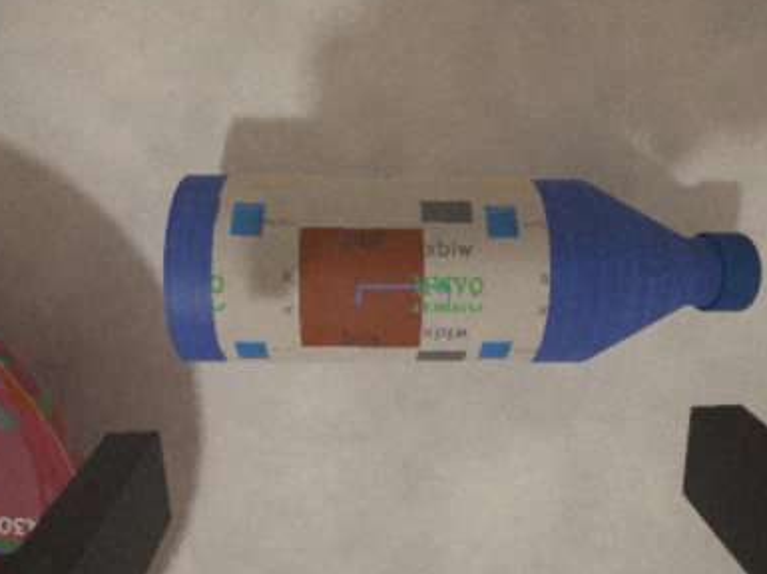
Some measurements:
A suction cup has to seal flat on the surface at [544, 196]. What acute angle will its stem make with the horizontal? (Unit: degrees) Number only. 34
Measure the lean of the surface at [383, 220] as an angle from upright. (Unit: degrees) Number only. 55
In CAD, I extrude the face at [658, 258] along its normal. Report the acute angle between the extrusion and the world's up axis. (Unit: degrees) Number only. 32
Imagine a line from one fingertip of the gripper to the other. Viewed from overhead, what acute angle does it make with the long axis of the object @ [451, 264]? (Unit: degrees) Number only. 3
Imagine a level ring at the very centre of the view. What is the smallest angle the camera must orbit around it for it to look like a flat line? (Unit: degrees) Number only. 82
